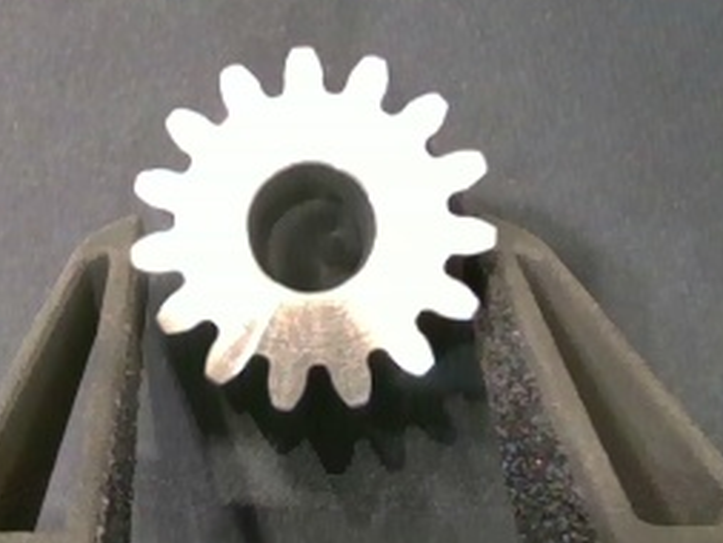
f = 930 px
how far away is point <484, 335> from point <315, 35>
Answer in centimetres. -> 4.9
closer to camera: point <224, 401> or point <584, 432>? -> point <584, 432>
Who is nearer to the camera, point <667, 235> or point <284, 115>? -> point <284, 115>
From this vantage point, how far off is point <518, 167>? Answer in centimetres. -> 13.5
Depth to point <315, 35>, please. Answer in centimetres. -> 13.3
